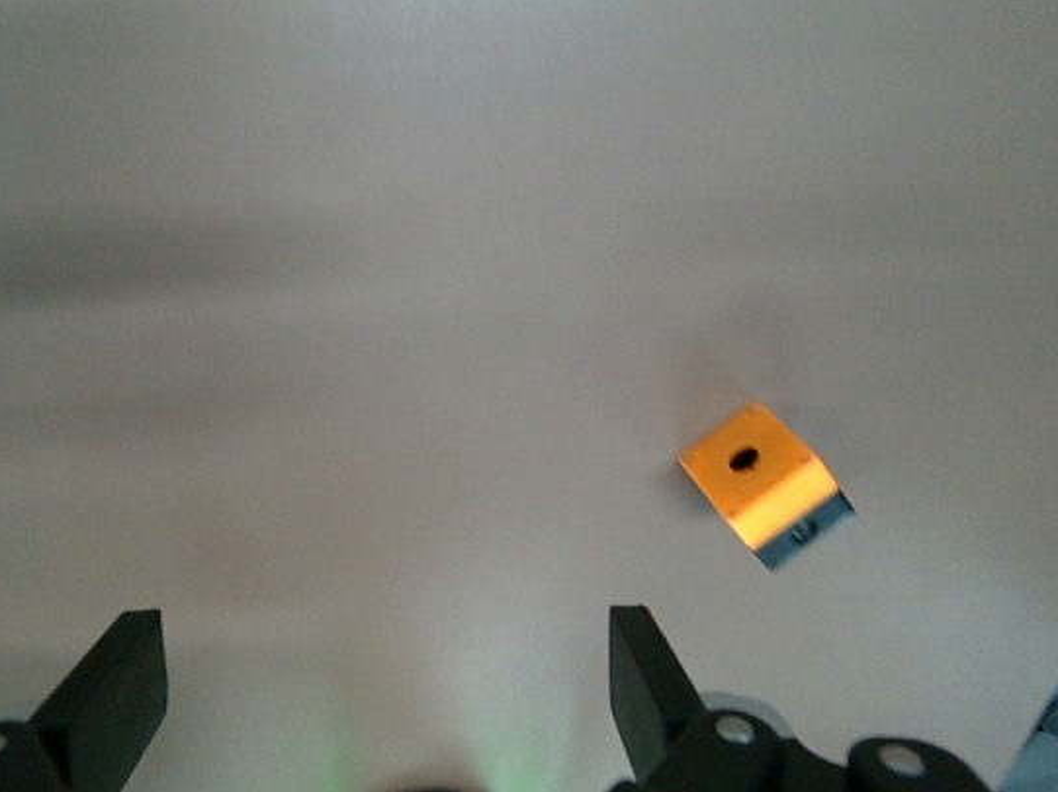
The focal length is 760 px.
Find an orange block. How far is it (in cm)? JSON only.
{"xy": [759, 482], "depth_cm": 49.9}
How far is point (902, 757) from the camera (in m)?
0.094
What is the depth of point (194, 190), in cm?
41.1
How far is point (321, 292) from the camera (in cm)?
45.0
